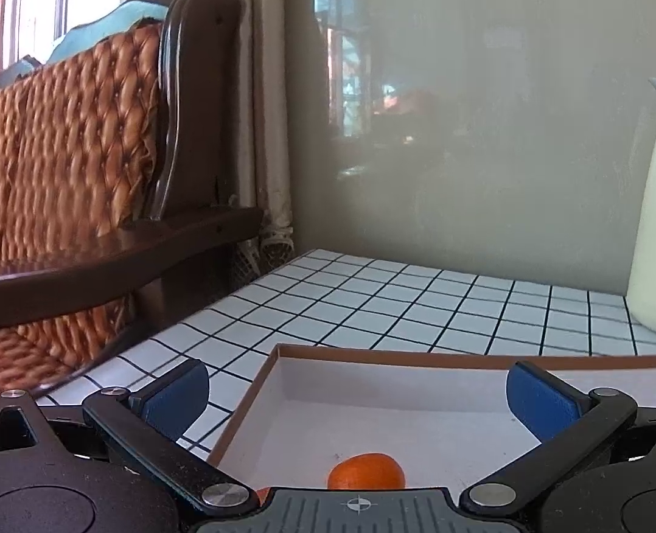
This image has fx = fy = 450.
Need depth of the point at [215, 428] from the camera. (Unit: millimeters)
about 291 millimeters
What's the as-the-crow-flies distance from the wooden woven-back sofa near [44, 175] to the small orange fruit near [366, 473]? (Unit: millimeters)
about 754 millimeters
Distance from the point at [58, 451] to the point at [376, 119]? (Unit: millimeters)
about 602 millimeters
